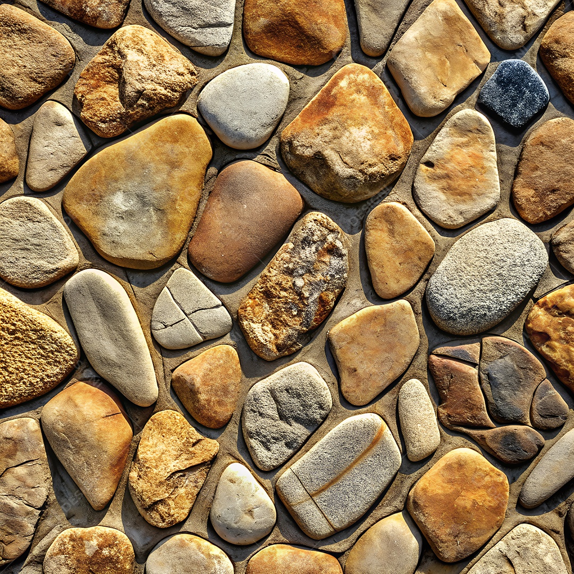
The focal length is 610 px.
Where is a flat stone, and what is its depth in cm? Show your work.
Pixel: (142, 192)
Endpoints: (97, 250), (196, 121)
Size in the image = √((196 - 97)² + (250 - 121)²) = 163 px
Real size ≈ 22.0 cm
Depth = focal length · real size / size in the image = 610 · 22.0 / 163 = 82.3 cm
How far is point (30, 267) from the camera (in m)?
0.826
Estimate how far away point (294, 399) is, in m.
0.853
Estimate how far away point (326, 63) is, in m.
0.842
